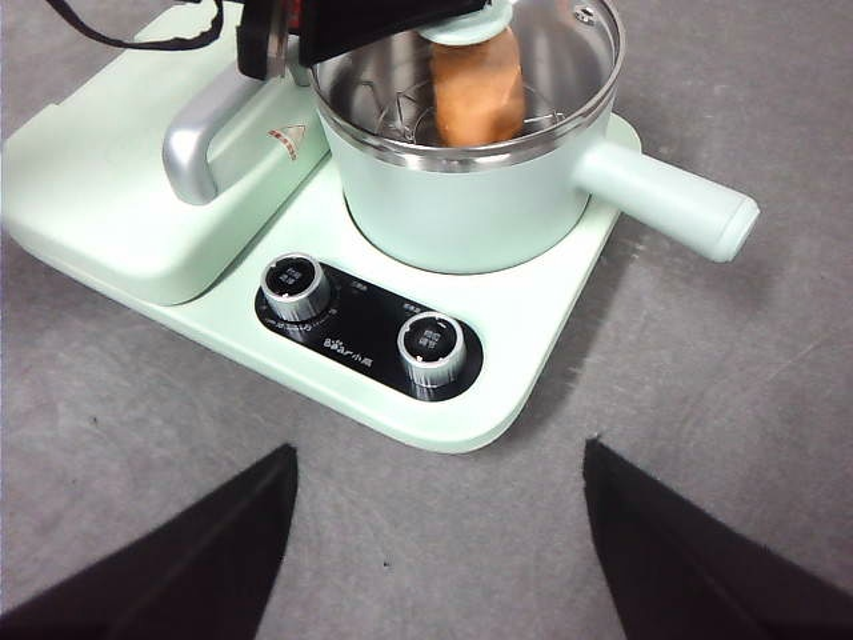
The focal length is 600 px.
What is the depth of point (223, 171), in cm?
34.1
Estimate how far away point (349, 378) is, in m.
0.309
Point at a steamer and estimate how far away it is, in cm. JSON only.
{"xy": [465, 200], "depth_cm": 28.8}
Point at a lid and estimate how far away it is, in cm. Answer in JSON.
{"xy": [567, 54], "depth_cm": 33.8}
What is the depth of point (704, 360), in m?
0.362
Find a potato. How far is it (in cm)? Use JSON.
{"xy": [476, 83], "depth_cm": 29.8}
